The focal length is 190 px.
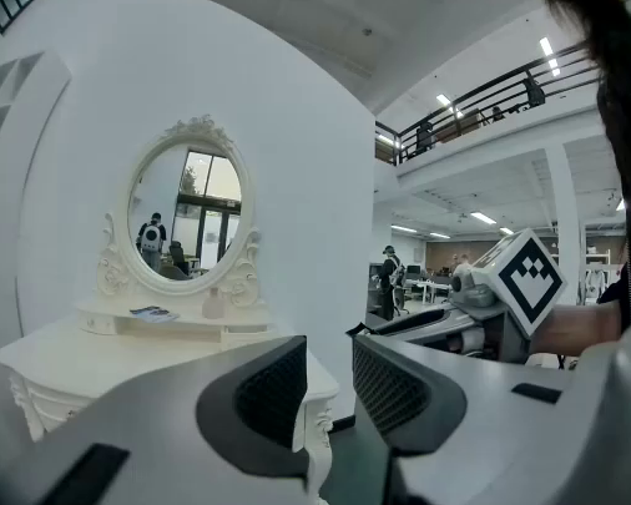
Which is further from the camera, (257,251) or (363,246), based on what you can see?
(363,246)

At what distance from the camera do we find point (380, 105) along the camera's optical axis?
3.249 meters

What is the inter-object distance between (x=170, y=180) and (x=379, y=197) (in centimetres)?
349.5

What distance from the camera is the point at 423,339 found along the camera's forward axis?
0.130 meters

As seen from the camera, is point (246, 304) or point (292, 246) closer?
point (246, 304)

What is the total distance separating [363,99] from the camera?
3.540 m

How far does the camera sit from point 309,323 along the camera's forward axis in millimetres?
865

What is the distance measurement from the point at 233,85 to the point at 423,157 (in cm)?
293.0

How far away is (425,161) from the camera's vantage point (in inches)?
97.64

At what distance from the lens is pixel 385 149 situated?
3409 millimetres

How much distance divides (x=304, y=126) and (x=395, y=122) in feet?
13.957

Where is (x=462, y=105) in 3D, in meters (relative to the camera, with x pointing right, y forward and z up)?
(2.334, 2.009, 2.403)

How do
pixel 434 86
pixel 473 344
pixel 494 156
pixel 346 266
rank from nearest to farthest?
pixel 473 344 → pixel 346 266 → pixel 494 156 → pixel 434 86

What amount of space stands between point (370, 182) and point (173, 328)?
1.140m

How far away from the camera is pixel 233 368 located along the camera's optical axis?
0.236 feet

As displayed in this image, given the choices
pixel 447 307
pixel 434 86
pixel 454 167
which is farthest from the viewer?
pixel 434 86

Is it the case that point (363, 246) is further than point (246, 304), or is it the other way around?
point (363, 246)

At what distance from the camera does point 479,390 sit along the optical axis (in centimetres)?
4.2

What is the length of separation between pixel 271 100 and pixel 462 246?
19.369 ft

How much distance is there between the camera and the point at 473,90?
1.631 metres

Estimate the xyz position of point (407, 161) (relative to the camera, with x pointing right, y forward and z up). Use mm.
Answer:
(1599, 2866, 1614)

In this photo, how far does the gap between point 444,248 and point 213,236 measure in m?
6.018

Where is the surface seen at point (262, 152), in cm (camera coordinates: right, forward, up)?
(-23.7, 74.9, 43.0)
